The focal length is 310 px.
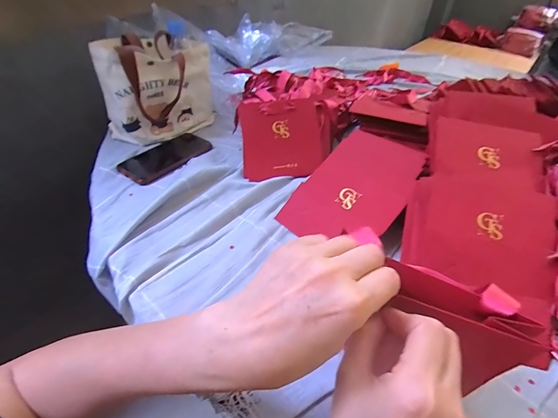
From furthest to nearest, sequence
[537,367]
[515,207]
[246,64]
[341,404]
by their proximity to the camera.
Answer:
[246,64] → [515,207] → [537,367] → [341,404]

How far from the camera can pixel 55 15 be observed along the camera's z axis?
454 millimetres

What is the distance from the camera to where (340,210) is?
0.444m

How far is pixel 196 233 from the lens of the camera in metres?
0.434

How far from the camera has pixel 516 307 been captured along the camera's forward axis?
0.207 meters

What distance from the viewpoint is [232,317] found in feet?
0.608

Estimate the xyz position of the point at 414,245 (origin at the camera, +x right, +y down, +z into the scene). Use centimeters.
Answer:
(16.6, 4.5, 38.1)

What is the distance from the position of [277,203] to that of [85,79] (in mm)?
365

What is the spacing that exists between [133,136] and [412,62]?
1.001 metres

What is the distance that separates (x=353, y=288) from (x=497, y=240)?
276 millimetres

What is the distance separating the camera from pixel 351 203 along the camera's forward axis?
0.442 metres

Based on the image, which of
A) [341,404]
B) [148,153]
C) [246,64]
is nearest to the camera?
[341,404]

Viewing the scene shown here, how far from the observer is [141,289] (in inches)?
14.43

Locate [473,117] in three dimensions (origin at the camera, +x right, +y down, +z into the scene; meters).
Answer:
(0.290, -0.137, 0.462)

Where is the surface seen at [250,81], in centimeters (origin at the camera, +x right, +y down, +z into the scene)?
(-6.6, -29.3, 71.3)

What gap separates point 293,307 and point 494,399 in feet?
0.848

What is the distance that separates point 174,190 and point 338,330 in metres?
0.373

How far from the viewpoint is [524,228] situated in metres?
0.357

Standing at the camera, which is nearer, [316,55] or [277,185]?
[277,185]

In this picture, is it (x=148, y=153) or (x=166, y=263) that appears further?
(x=148, y=153)

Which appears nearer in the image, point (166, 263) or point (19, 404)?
point (19, 404)

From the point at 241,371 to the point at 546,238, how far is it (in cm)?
37.1

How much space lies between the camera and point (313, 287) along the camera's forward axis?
0.566 feet
